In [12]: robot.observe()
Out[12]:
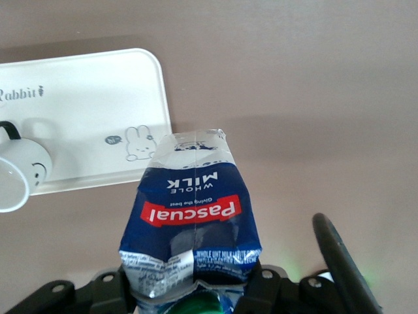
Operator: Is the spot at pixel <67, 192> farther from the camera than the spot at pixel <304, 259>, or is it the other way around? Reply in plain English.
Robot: Farther: the spot at pixel <304, 259>
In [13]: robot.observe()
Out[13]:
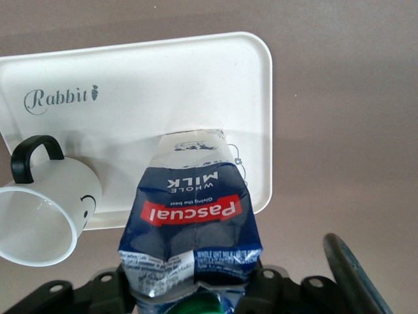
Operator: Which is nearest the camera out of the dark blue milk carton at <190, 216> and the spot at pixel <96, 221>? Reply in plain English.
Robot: Should be the dark blue milk carton at <190, 216>.
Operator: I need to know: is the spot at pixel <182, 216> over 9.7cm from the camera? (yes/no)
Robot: Yes
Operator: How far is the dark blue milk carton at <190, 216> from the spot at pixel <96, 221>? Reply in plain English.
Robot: About 25.6cm.
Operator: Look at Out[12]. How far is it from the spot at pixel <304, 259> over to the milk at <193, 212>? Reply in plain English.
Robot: Roughly 54.8cm.
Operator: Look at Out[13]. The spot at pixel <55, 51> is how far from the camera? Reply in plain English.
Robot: Depth: 26.4cm.
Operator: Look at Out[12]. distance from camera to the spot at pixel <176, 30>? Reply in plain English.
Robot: I'd say 38.4cm.
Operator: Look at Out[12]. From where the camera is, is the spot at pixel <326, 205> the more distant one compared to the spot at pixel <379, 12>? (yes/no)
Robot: Yes
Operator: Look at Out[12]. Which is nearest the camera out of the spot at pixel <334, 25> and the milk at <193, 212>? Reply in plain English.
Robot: Pretty sure it's the milk at <193, 212>.
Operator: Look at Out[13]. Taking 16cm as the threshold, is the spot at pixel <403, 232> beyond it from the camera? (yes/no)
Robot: Yes
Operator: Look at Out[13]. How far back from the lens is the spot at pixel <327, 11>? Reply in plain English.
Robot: Around 25.4cm.
